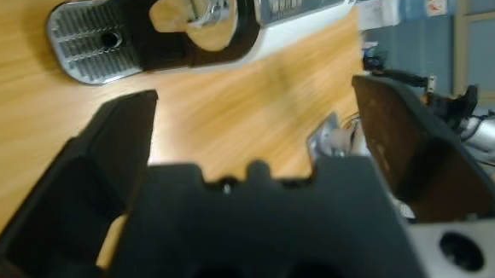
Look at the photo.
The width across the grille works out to 71 mm.
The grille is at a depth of 256 mm.
